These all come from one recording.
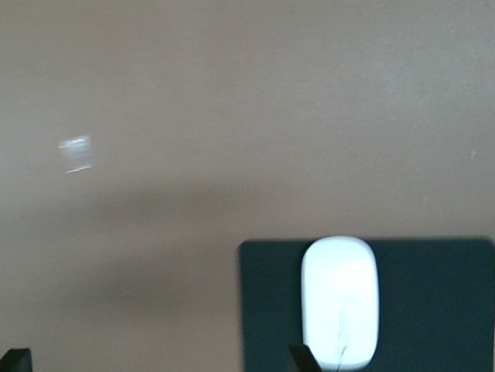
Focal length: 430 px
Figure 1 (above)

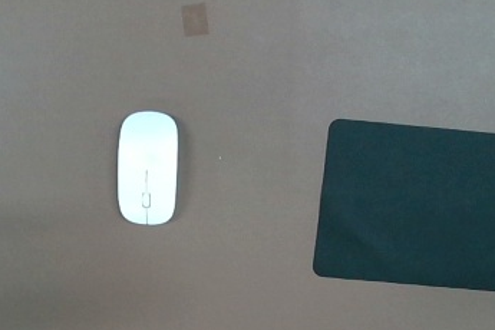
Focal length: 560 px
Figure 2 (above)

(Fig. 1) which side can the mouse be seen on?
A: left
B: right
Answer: B: right
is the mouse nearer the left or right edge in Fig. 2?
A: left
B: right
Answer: A: left
